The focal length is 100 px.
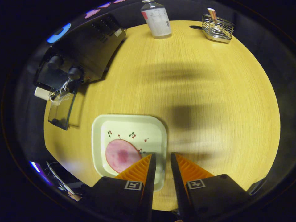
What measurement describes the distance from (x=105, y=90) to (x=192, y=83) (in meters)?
0.197

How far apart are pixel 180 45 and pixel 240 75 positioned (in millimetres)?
163

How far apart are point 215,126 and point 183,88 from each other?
9.2cm

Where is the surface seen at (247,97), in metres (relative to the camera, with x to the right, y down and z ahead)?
(0.182, -0.032, 0.117)

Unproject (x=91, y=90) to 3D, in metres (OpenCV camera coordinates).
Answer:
(-0.163, -0.067, 0.253)

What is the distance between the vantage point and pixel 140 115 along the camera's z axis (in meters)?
0.168

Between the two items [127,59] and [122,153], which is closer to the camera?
[122,153]

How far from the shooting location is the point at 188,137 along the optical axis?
5.65 inches

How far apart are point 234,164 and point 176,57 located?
0.271 metres

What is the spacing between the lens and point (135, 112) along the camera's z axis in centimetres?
18.6

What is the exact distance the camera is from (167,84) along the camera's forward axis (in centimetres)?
17.8

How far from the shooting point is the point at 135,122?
178mm

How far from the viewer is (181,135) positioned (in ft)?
0.488

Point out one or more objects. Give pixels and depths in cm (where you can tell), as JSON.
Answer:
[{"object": "black toaster oven", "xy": [91, 46]}, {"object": "round wooden table", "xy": [208, 92], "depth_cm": 14.8}, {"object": "square pale plate", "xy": [153, 129], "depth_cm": 16.5}, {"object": "white label", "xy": [156, 19]}, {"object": "wire rack", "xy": [218, 28]}]

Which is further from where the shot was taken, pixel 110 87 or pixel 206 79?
pixel 110 87

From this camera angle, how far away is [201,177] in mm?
66

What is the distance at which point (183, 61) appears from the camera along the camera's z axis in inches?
7.04

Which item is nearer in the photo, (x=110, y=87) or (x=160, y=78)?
(x=160, y=78)
